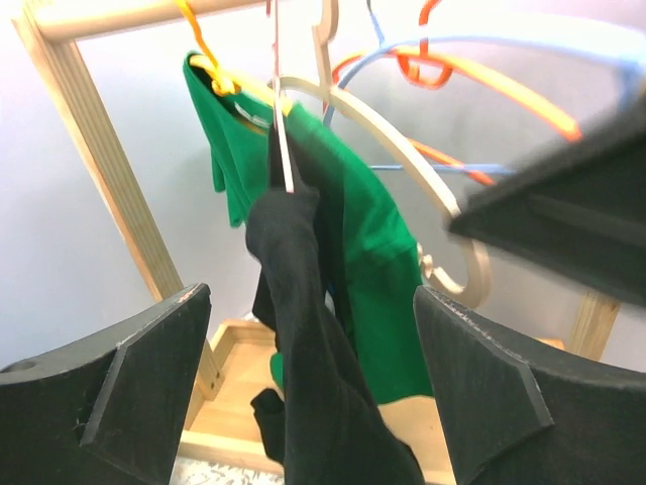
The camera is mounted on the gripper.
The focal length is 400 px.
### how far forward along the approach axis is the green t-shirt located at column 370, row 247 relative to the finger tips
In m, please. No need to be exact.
Around 0.13 m to go.

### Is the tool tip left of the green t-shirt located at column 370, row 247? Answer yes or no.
Yes

